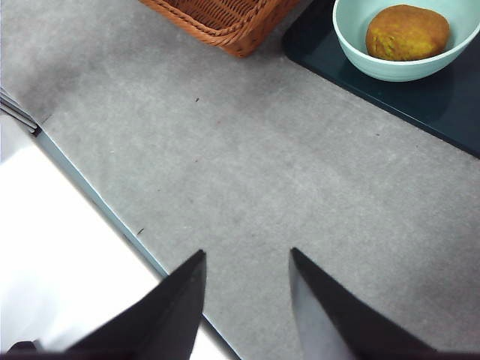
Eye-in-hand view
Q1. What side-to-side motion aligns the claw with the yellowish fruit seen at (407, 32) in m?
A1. Right: 0.138 metres.

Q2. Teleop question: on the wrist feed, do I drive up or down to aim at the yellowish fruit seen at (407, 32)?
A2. Up.

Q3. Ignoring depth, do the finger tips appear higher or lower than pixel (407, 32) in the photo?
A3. Lower.

